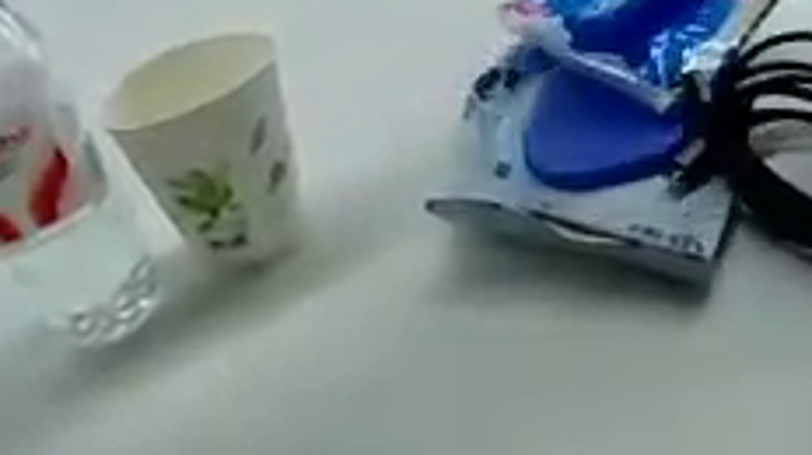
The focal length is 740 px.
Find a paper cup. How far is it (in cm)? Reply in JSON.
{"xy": [211, 145], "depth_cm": 25.4}
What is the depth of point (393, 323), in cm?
26.4
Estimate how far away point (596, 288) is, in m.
0.256
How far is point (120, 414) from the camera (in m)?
0.259
